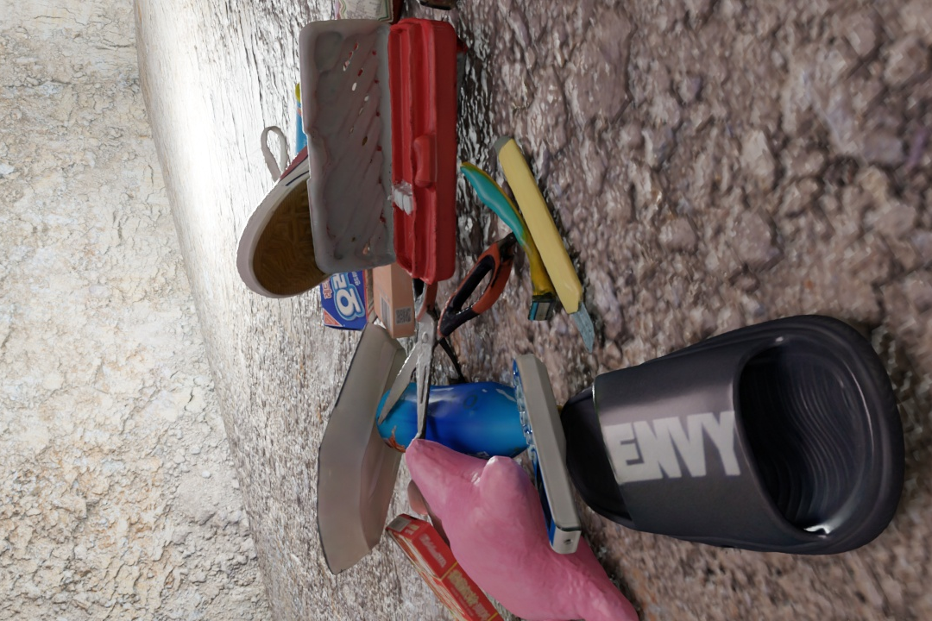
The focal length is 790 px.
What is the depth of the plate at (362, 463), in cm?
77.9
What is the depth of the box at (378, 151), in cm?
61.3
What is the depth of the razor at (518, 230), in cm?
57.4
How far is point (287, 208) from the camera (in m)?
0.671
